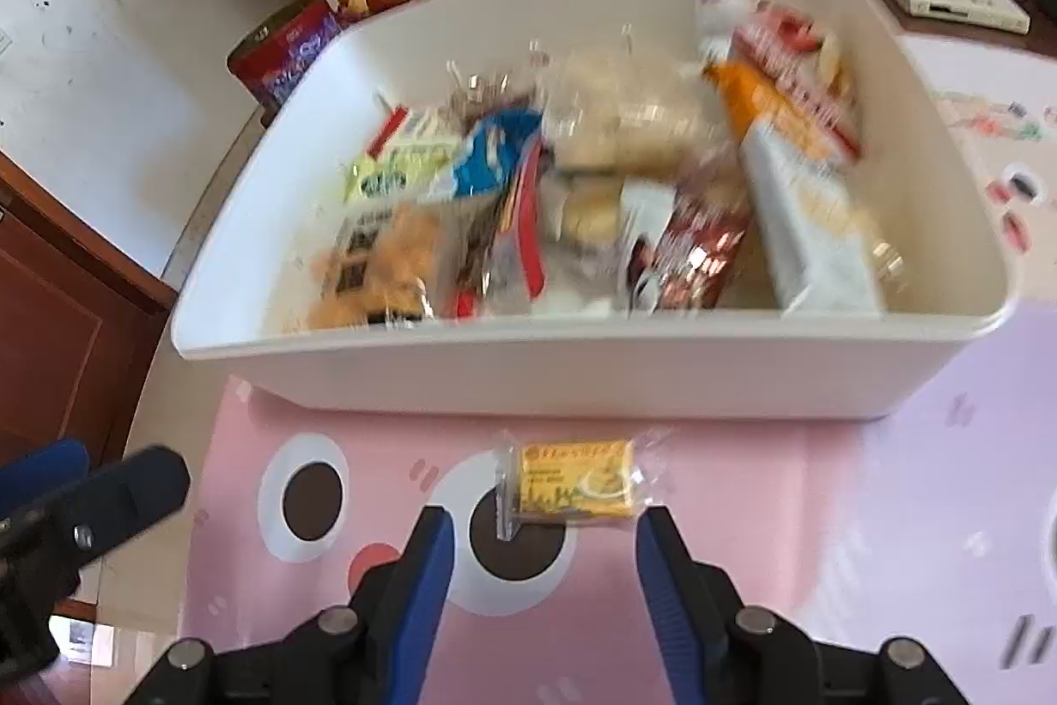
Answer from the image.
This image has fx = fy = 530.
**Would a 42 mm gap between the fingers be too small for the small yellow snack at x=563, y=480?**
nope

**Which direction on screen, down or up, brings the small yellow snack to the white plastic bin at x=711, y=363?**
up

**hey, quick one: which side does the white plastic bin at x=711, y=363 need to scoot toward to be centred horizontally in the picture?**
left

